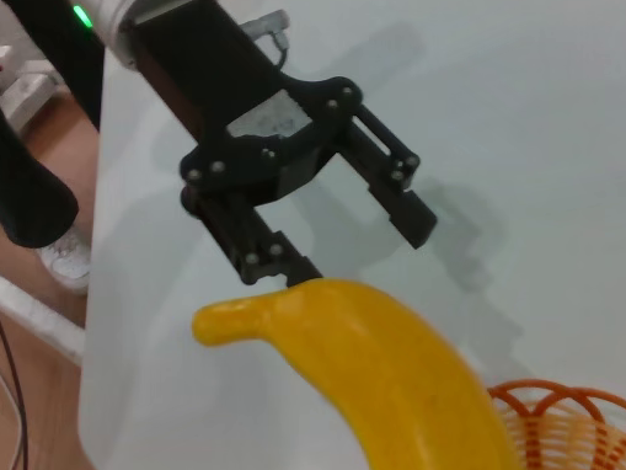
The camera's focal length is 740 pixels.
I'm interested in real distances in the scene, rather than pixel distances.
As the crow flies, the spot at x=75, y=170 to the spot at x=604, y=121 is 166.7 centimetres.
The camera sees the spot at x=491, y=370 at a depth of 34.4 centimetres.
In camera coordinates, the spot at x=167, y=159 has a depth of 50.8 centimetres.
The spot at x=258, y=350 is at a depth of 38.6 centimetres.
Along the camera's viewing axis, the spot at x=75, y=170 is 189.5 centimetres out.
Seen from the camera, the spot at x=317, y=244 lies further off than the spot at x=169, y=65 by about 8.9 centimetres.
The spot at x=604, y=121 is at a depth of 41.9 centimetres.
